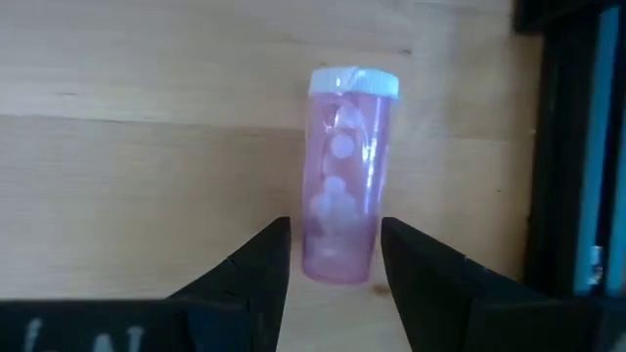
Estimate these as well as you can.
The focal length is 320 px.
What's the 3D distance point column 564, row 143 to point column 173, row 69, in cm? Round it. Just about 13 centimetres.
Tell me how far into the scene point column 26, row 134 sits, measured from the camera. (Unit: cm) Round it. It's about 10 centimetres away.
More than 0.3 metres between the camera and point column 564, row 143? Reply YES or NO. NO
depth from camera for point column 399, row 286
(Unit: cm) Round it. Roughly 10 centimetres.
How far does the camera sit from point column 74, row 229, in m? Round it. Approximately 0.10 metres.
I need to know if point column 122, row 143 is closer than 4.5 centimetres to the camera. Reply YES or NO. NO
